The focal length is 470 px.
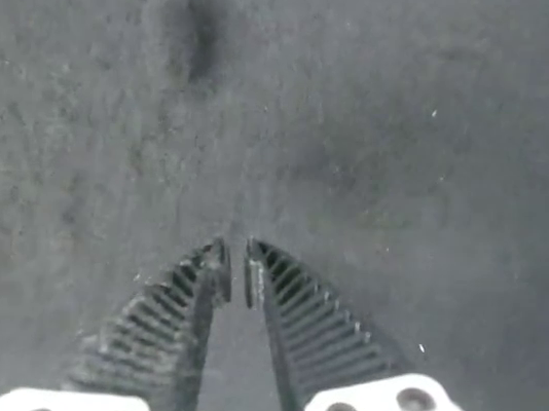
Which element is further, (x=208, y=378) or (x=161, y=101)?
(x=208, y=378)

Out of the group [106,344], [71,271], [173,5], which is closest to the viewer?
[106,344]

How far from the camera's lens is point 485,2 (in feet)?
0.452

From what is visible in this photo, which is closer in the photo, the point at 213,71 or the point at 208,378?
the point at 213,71

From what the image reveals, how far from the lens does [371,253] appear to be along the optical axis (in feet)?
0.522

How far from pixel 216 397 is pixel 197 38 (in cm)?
12.6

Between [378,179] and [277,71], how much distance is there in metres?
0.048

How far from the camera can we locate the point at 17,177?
0.492ft

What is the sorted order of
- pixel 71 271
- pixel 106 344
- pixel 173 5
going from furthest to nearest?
pixel 71 271 > pixel 173 5 > pixel 106 344

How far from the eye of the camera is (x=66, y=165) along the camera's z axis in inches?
5.88

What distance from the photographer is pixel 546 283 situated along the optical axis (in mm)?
163

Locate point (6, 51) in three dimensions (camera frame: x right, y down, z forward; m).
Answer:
(-0.081, -0.047, 0.140)

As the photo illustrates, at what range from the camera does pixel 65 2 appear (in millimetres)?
136

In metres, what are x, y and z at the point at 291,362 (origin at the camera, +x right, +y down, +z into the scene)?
(0.003, 0.030, 0.090)

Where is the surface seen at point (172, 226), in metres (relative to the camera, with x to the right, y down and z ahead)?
(-0.034, 0.007, 0.156)

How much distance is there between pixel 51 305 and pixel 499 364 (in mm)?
159

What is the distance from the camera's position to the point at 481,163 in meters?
0.151

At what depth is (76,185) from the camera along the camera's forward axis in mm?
151

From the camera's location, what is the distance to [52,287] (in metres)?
0.161

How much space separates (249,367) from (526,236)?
106 millimetres

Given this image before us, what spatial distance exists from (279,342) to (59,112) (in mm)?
101

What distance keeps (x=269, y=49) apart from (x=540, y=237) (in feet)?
0.356
